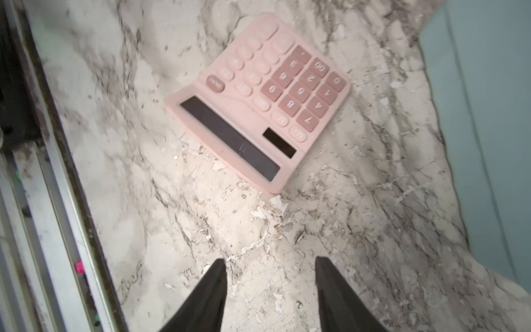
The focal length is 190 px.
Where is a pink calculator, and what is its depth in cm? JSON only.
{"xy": [259, 106], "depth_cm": 17.1}
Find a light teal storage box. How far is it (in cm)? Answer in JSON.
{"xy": [476, 33], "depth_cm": 16.1}
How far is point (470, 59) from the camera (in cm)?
16.8
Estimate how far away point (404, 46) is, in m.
0.20
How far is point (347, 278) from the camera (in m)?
0.18
